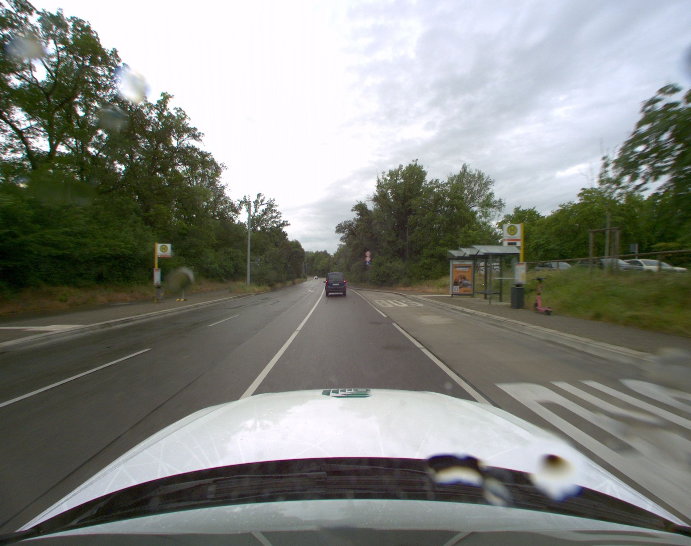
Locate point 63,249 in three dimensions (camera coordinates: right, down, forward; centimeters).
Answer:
(-1536, -127, 1610)

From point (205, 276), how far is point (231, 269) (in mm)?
4721

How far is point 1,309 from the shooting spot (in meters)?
11.7

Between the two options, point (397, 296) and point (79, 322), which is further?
point (397, 296)

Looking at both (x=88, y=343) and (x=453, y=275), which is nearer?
(x=88, y=343)

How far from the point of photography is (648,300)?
815 centimetres

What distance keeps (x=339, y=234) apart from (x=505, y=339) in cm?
3619

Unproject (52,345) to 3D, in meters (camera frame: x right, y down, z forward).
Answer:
(-7.08, 1.73, 7.13)

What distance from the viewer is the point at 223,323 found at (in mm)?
9830

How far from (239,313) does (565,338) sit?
1103 cm

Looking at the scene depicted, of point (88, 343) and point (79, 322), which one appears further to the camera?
point (79, 322)

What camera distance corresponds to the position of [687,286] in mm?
7875

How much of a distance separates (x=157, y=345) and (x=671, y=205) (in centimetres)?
1257

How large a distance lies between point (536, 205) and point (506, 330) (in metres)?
59.7

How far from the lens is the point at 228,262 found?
4276cm

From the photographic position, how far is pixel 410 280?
99.6 feet

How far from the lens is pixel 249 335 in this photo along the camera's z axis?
7694 mm

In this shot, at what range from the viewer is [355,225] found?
41247 mm

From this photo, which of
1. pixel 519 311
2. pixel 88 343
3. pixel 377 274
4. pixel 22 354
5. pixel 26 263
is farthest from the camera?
pixel 377 274

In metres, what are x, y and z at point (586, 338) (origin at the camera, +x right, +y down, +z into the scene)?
(4.93, 1.32, 6.17)

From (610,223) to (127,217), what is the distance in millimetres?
30103

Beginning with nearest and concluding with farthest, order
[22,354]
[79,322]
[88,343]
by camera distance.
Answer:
[22,354] < [88,343] < [79,322]

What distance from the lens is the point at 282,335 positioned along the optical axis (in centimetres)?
779
